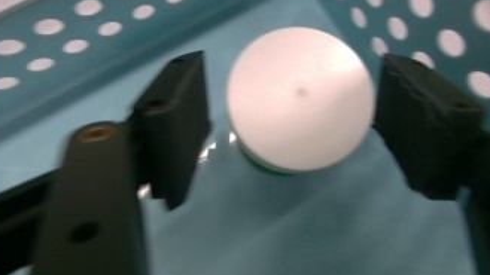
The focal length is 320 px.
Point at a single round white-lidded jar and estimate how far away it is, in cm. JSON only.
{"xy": [298, 98], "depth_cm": 8.7}
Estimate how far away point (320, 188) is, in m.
0.14
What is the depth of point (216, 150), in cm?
13.8
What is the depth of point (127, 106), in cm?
14.2
